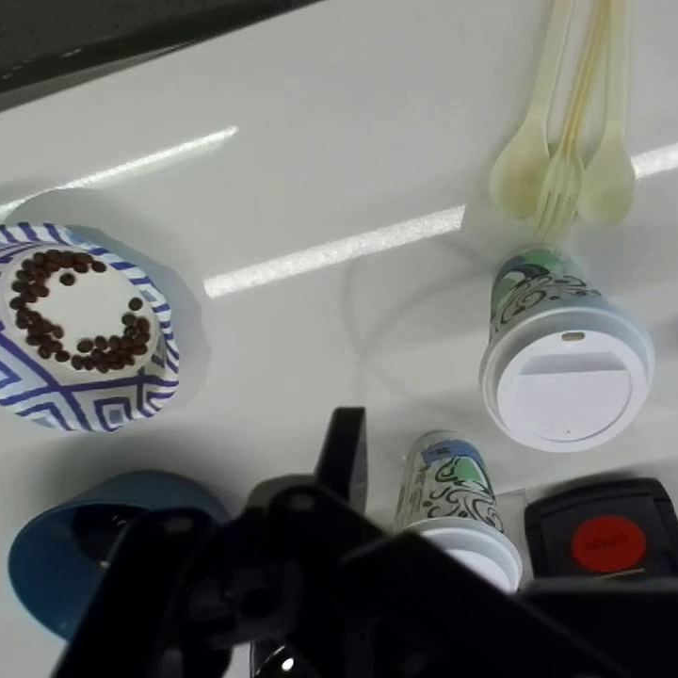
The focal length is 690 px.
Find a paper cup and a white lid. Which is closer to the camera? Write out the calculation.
Paper cup: pixel (568, 359), depth: about 33.7 cm
White lid: pixel (463, 538), depth: about 41.2 cm
Compare the depths: 33.7 < 41.2
Closer to the camera: paper cup
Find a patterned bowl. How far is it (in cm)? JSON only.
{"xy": [70, 398], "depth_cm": 47.8}
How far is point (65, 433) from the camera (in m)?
0.523
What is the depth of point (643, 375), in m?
0.341
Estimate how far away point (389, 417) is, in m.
0.513
